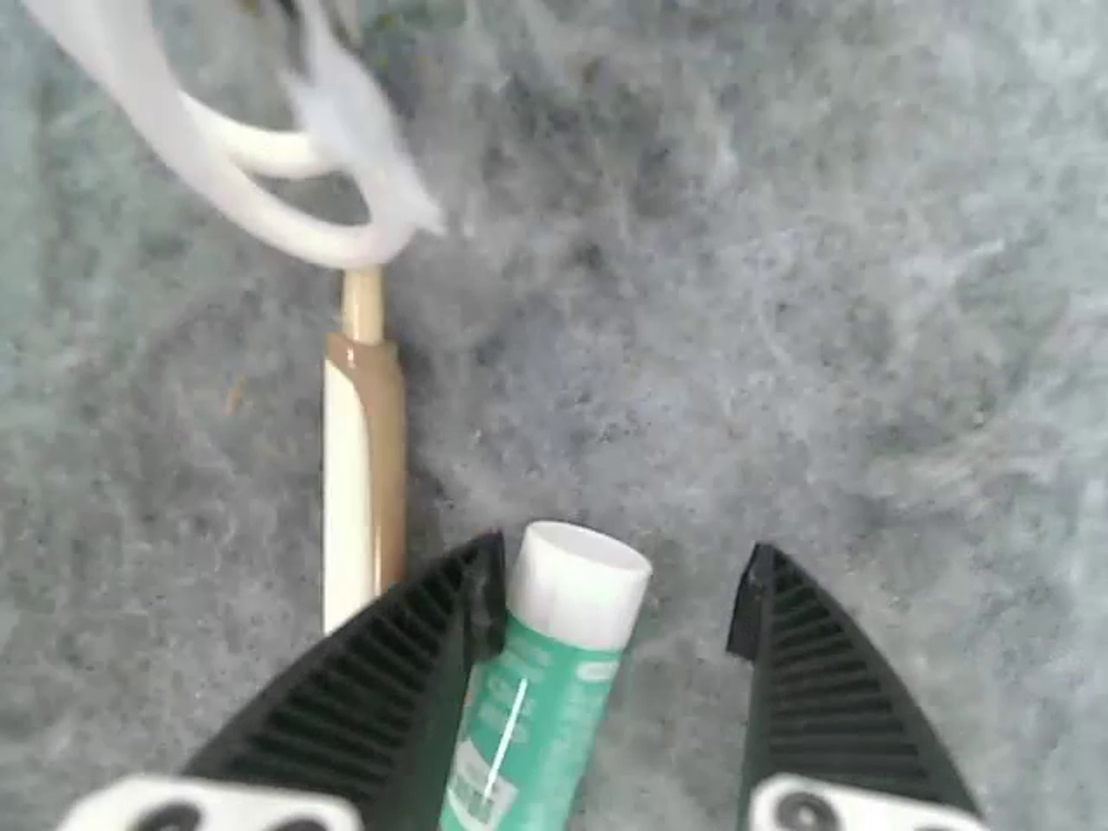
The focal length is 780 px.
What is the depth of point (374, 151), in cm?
11.9
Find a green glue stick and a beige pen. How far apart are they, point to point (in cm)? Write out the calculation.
Green glue stick: pixel (579, 580), depth ≈ 12.0 cm
Beige pen: pixel (364, 381), depth ≈ 11.9 cm
Offset across the image ≈ 4.5 cm
Depth offset = 12.0 − 11.9 = 0.1 cm
Total distance = √(offset across the image² + depth offset²) = √(4.5² + 0.1²) = 4.5 cm
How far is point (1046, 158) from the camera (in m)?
0.127
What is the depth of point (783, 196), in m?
0.124
